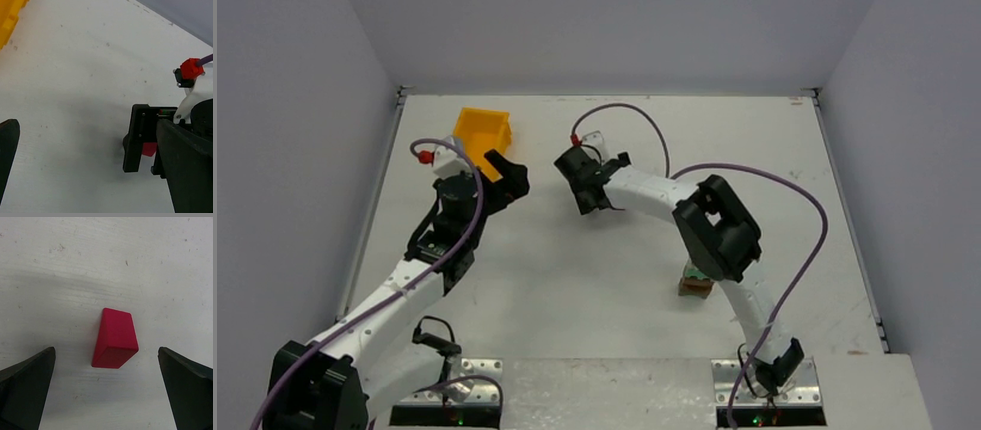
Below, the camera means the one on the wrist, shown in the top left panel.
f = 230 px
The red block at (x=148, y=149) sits 19.6 centimetres from the gripper's fingertips.
